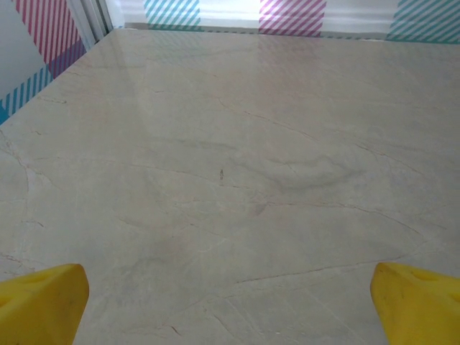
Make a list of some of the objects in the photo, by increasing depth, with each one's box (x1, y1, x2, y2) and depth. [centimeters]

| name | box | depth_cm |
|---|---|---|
| striped white curtain | [106, 0, 460, 44] | 35.8 |
| striped white curtain | [0, 0, 95, 124] | 36.4 |

